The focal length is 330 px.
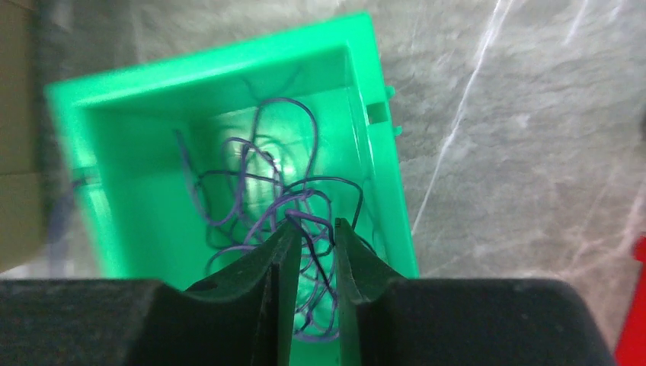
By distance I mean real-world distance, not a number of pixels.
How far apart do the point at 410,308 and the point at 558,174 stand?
0.20 meters

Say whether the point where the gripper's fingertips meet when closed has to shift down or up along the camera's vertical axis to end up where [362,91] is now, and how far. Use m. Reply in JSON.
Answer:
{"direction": "up", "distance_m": 0.050}

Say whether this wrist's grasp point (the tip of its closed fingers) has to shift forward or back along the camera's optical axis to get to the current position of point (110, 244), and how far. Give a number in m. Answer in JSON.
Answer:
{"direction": "back", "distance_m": 0.021}

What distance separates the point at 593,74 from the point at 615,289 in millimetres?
127

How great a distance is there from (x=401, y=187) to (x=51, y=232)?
0.23 m

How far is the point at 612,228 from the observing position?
192 mm

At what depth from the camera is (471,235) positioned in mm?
197

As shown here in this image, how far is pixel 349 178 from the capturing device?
19.3 centimetres

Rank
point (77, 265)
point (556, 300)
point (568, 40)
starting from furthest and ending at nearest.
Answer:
1. point (77, 265)
2. point (568, 40)
3. point (556, 300)

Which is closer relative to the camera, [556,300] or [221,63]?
[556,300]

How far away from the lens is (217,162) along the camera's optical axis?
0.20 meters

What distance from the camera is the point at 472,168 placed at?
0.19 m

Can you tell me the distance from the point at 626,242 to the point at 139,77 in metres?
0.27

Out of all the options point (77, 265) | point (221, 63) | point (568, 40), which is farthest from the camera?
point (77, 265)

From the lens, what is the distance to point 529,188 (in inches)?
7.56

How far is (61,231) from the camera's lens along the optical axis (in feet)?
0.69

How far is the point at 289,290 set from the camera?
4.40 inches

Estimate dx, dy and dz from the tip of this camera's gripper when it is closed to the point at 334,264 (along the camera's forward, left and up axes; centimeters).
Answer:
(4.7, -0.9, -3.0)

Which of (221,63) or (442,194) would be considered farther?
(442,194)

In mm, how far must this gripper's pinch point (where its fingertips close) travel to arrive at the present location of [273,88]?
66

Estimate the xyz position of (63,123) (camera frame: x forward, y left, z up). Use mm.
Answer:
(122, 99, 21)

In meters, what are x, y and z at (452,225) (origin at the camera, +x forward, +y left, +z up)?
(0.197, -0.074, -0.026)

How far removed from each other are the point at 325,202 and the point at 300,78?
2.99 inches

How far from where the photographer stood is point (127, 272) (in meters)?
0.13

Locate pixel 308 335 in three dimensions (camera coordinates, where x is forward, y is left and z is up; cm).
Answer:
(20.2, 1.2, -9.4)

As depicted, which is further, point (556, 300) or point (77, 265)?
point (77, 265)

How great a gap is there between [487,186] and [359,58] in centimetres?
12.3
